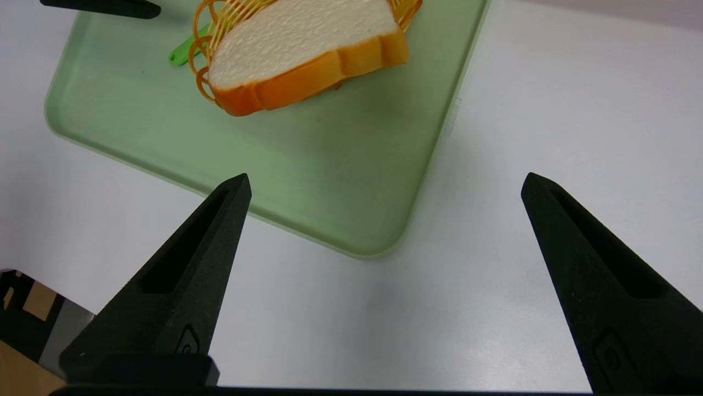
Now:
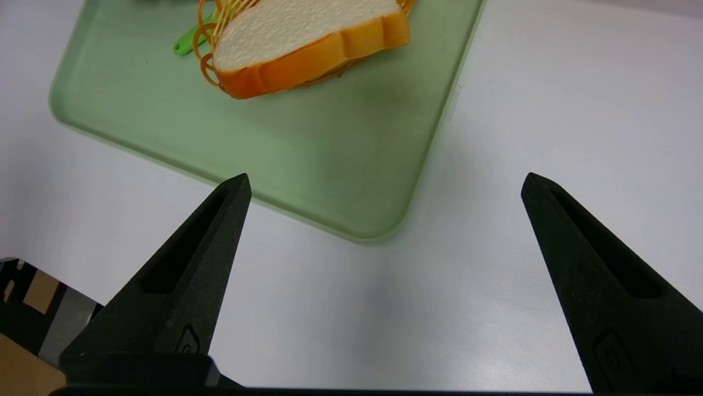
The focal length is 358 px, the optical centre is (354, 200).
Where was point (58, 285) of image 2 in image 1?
[56, 295]
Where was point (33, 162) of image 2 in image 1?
[30, 173]
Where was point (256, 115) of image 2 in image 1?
[254, 127]
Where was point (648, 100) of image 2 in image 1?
[651, 116]
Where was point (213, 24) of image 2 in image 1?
[209, 37]
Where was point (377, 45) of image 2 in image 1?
[375, 64]
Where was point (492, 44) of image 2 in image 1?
[492, 57]
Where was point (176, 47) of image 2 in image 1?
[171, 58]
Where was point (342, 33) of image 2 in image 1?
[340, 52]
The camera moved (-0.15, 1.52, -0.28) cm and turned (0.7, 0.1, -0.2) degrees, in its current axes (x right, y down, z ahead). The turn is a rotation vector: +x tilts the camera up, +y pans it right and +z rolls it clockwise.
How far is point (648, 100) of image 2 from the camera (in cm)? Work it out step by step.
In image 1: (651, 116)
Lens distortion: small
Corrected for the turn = (651, 116) rotated by (-0.7, -0.1, 0.2) degrees = (649, 122)
Shift in y = 122 - 100 = 22 px
Pixels from centre = 122 - 200 = -78 px
Depth = (focal length * move down - pixels from centre * move ahead) / shift = (358 * 1.52 - (-78) * (-0.28)) / 22 = (544.16 - 21.84) / 22 = 522.32 / 22 = 23.7 cm
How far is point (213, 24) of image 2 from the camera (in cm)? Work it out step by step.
In image 1: (209, 37)
Lens distortion: small
Corrected for the turn = (209, 37) rotated by (-0.7, -0.1, 0.2) degrees = (210, 42)
Shift in y = 42 - 24 = 18 px
Pixels from centre = 42 - 200 = -158 px
Depth = (focal length * move down - pixels from centre * move ahead) / shift = (358 * 1.52 - (-158) * (-0.28)) / 18 = (544.16 - 44.24) / 18 = 499.92 / 18 = 27.8 cm
